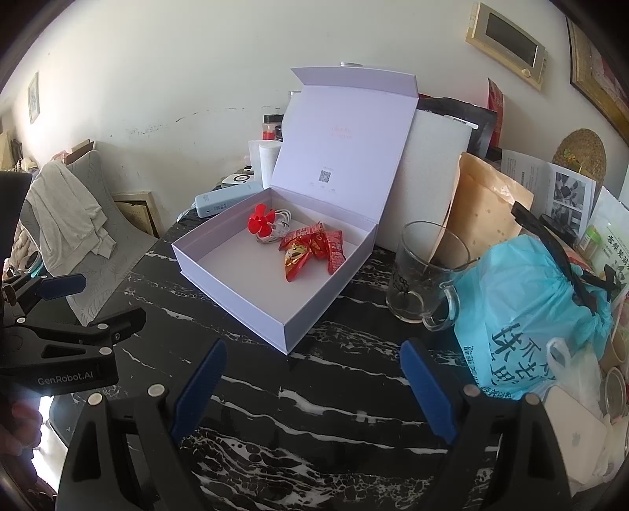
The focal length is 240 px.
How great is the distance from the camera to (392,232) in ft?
1.253

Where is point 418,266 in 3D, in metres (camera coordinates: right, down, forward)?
(0.108, -0.006, 0.230)

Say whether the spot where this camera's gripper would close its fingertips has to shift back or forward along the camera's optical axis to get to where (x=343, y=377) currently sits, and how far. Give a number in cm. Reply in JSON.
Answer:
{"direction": "forward", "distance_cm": 11.8}

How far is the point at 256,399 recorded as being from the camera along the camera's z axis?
0.739 ft

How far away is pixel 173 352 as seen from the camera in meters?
0.254

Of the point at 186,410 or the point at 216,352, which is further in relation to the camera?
the point at 216,352

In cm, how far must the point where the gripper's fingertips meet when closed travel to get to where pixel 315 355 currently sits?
14.9

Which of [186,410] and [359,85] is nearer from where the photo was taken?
[186,410]

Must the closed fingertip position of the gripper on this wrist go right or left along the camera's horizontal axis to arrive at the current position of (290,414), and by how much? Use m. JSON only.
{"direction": "left", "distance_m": 0.024}

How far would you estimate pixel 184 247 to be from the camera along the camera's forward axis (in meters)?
0.331

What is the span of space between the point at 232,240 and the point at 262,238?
0.062 metres

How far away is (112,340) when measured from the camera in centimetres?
10.1

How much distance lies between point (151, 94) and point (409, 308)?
954 millimetres

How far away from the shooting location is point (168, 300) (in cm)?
31.2

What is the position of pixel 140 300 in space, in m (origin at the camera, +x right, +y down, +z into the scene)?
(-0.268, 0.044, 0.305)

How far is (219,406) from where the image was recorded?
21.4cm

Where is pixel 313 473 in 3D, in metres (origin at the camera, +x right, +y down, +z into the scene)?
(0.000, 0.190, 0.170)

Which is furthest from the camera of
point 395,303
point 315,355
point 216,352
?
point 395,303

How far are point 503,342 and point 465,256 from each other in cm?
11.0

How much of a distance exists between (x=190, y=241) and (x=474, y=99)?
2.256ft

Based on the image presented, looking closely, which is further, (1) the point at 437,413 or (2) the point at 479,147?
(2) the point at 479,147

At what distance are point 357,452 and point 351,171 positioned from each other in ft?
1.240

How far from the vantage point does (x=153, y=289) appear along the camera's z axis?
0.324 meters

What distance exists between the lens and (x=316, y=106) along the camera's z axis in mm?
365

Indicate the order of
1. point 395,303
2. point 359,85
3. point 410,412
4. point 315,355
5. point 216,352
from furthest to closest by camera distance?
point 359,85
point 395,303
point 315,355
point 410,412
point 216,352

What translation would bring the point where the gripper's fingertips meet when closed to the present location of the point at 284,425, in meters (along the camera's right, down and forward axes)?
(-0.029, 0.117, 0.077)

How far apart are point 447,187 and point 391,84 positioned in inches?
7.28
